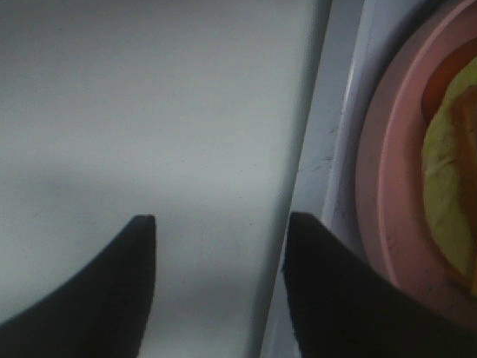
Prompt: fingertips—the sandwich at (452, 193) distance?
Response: 168mm

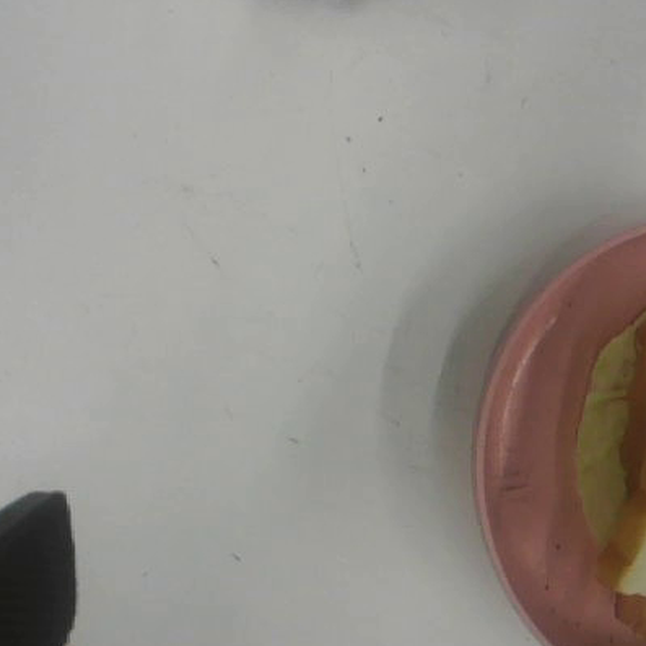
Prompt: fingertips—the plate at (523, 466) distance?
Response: 243mm

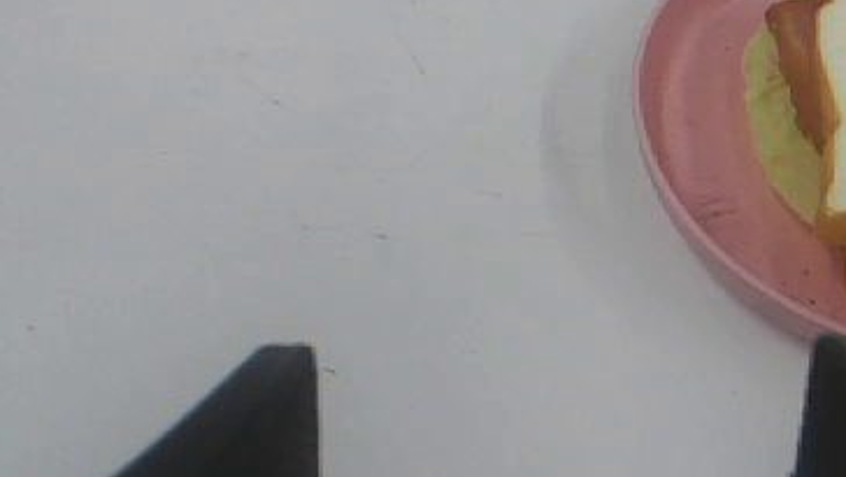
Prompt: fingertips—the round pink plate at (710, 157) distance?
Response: 313mm

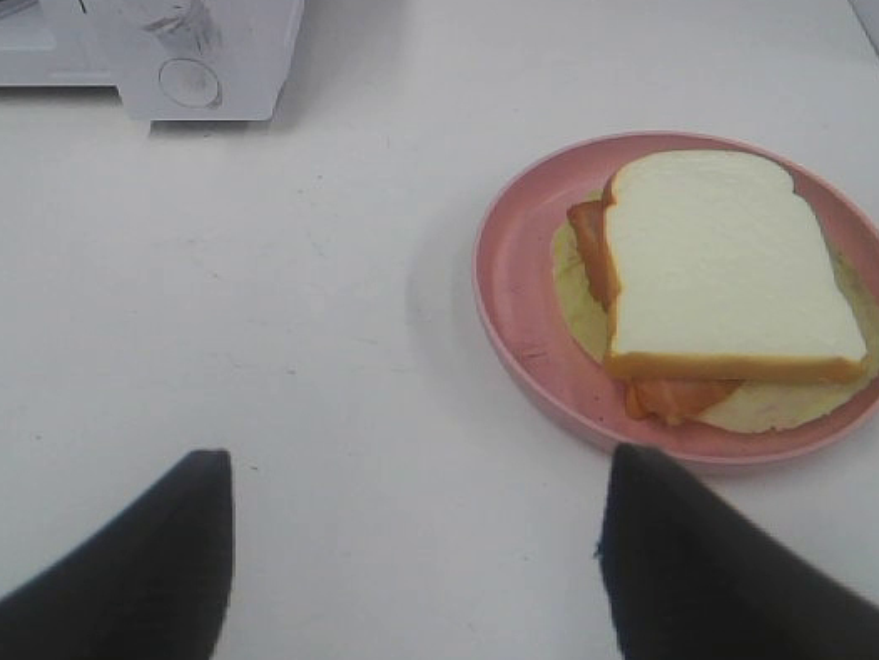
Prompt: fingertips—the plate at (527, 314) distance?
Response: 313mm

